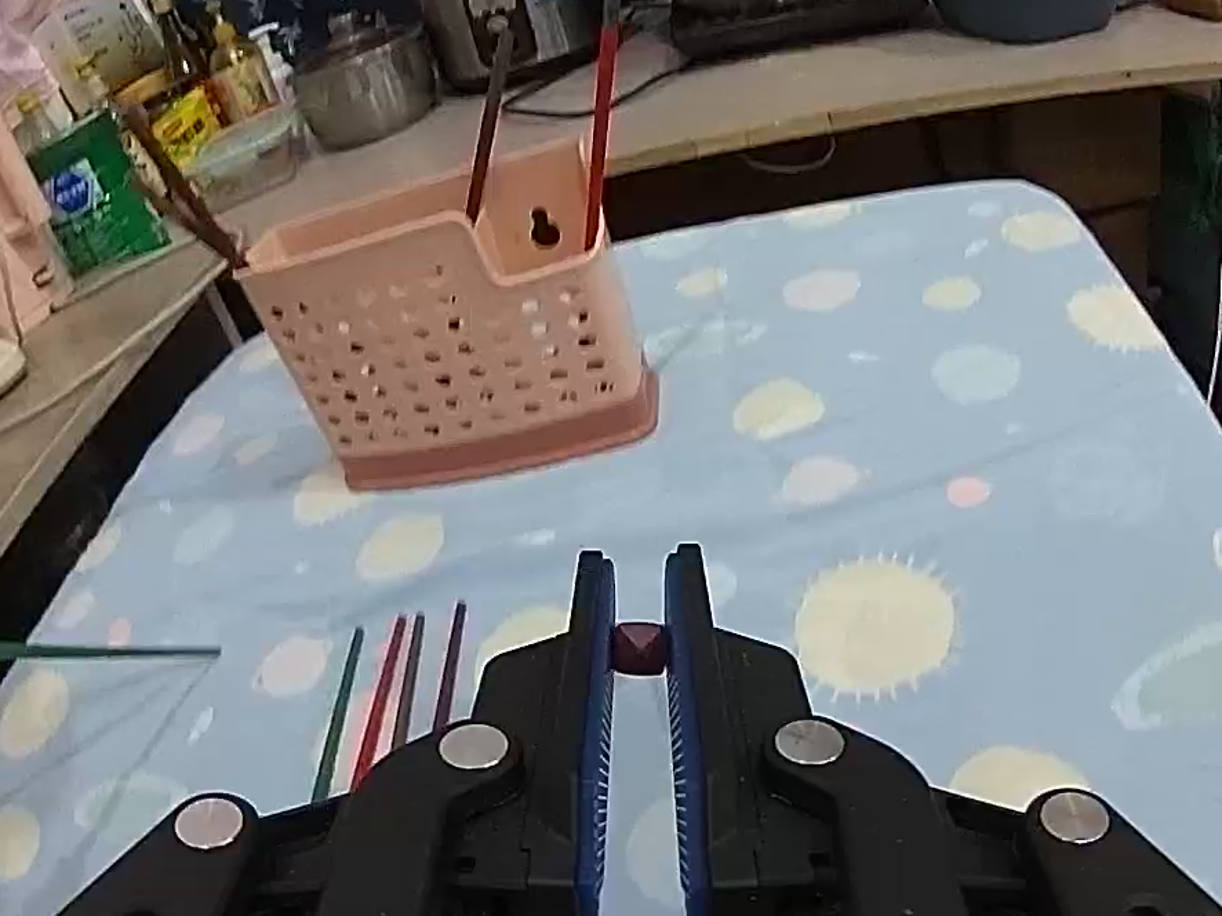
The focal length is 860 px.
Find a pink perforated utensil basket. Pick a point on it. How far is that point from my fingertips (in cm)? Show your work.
Where the fingertips would meet: at (649, 604), depth ≈ 12.9 cm
Pink perforated utensil basket: at (442, 346), depth ≈ 41.2 cm
Forward = object depth - fingertip depth = 41.2 - 12.9 = 28.3 cm
Right of the fingertips ≈ -9.9 cm
Down from the fingertips ≈ -4.7 cm
Straight-line distance = sqrt(forward^2 + right^2 + down^2) = sqrt(28.3^2 + (-9.9)^2 + (-4.7)^2) = 30.3 cm
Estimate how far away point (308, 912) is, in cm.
6.1
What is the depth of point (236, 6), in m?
1.22
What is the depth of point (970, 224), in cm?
53.5
